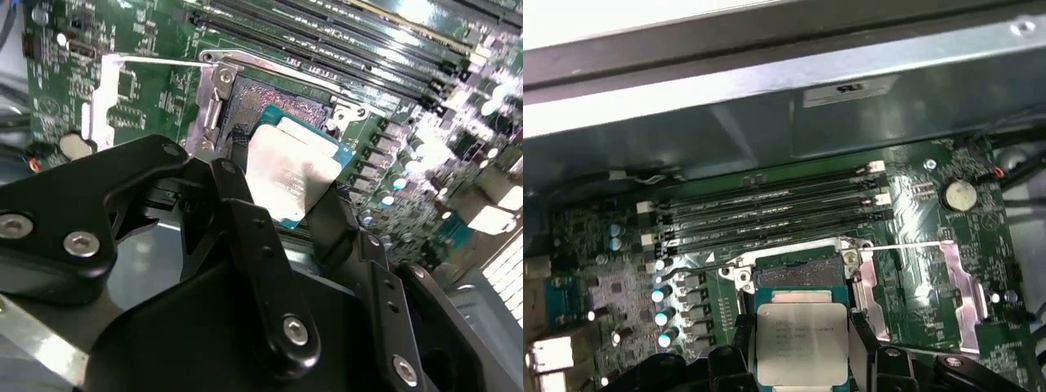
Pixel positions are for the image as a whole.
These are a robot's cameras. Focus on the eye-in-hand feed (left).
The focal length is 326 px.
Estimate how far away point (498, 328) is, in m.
0.192
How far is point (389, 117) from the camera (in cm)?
19.5
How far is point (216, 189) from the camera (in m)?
0.098
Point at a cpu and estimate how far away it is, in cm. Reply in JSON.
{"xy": [288, 175], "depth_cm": 14.8}
